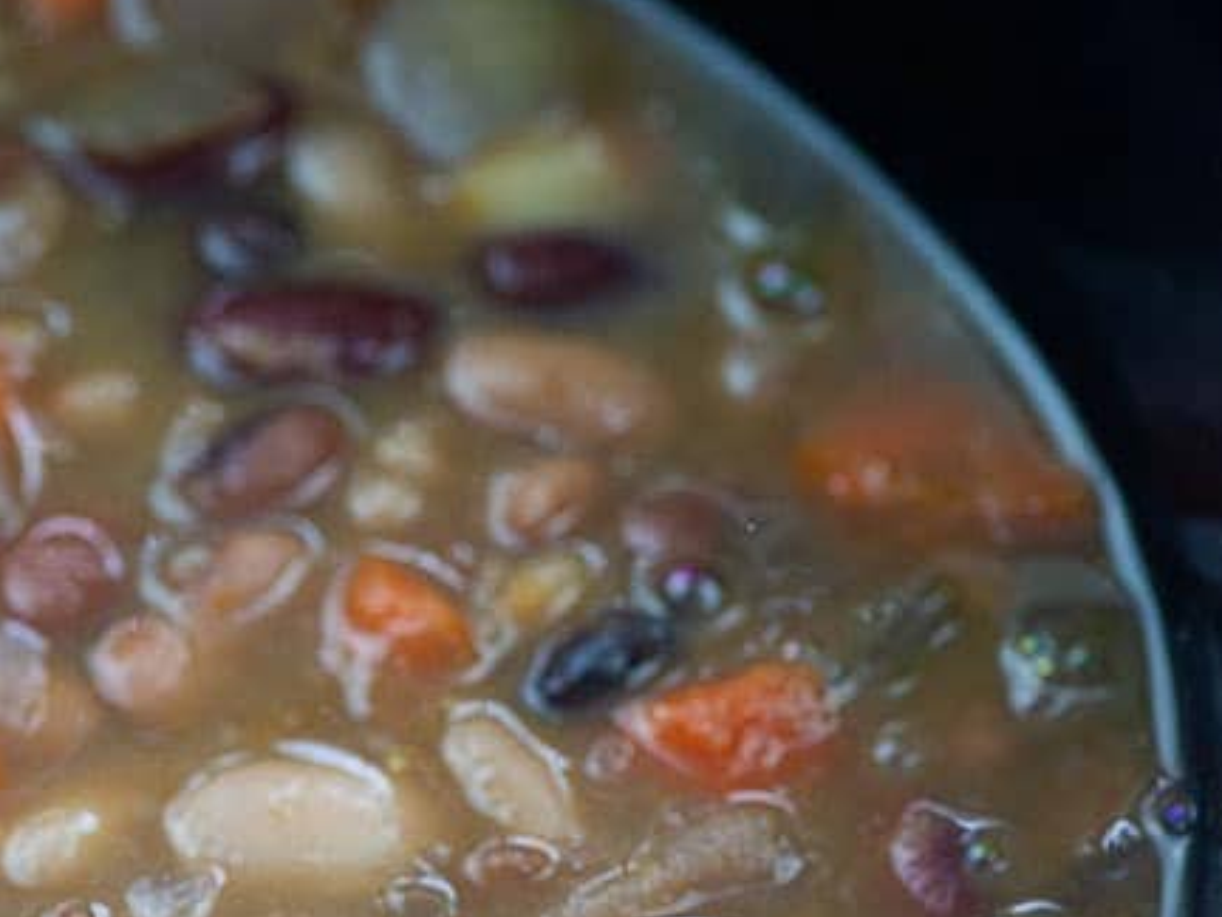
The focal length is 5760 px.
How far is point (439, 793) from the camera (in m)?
0.395
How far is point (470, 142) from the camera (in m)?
0.439
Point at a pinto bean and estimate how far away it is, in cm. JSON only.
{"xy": [292, 819], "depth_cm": 39.0}
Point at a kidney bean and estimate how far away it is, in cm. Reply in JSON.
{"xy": [309, 332], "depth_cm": 42.1}
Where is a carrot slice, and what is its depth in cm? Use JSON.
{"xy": [946, 468], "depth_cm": 41.8}
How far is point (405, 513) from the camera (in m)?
0.412
